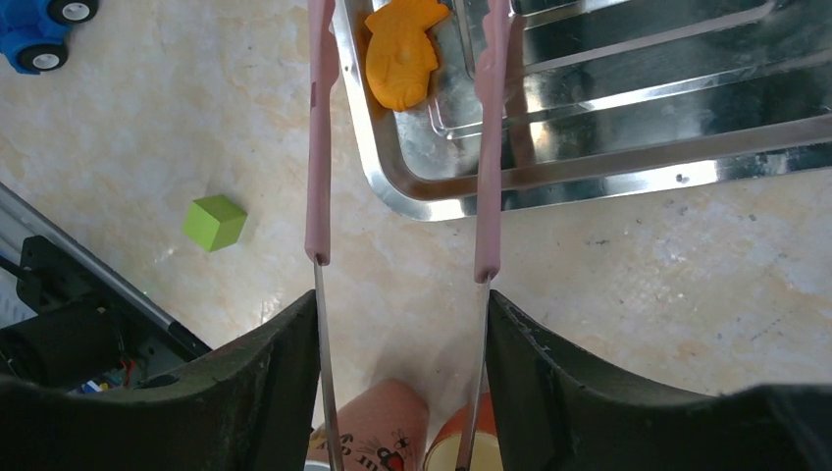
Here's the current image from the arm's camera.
Could you tell me how far to the left or right the blue toy car seen at (35, 20) is from the fingers? Tell me briefly. 238mm left, roughly.
tcp to the blue toy car seen at (35, 20) along the approach axis, how far
Tell me briefly. 199mm.
